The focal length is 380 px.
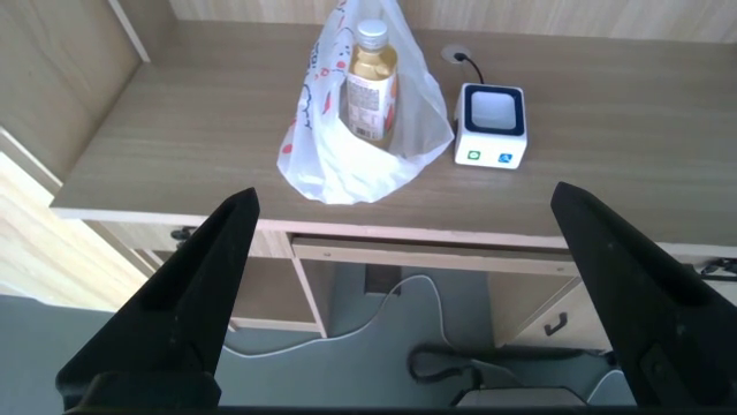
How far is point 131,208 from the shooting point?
0.530 m

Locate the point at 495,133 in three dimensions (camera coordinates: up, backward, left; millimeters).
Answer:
(116, -535, -184)

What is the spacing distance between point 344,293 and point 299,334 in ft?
0.599

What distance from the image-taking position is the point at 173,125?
24.39 inches

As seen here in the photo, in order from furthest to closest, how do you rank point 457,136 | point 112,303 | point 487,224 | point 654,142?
point 112,303, point 654,142, point 457,136, point 487,224

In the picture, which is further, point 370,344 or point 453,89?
point 370,344

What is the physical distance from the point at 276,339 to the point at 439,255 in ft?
2.372

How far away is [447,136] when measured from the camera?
0.521 m

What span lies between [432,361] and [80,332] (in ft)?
3.489

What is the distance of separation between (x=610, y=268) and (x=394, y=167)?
1.237 ft

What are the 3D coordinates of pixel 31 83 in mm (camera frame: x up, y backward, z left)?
(181, -521, 450)

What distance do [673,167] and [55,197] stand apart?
2.980 ft

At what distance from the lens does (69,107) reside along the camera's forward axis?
57.9 cm

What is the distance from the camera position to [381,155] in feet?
1.474

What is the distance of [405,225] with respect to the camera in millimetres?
515

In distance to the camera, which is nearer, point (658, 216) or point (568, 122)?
point (658, 216)

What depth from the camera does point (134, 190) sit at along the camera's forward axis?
1.788 ft

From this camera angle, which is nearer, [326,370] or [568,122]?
[568,122]

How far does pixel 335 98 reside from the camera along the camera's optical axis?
17.59 inches

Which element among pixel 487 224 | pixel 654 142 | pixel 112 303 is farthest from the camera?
pixel 112 303

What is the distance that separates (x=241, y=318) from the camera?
41.81 inches

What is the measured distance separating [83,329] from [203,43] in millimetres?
975

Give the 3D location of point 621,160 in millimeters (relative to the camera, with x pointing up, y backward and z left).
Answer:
(86, -583, -395)
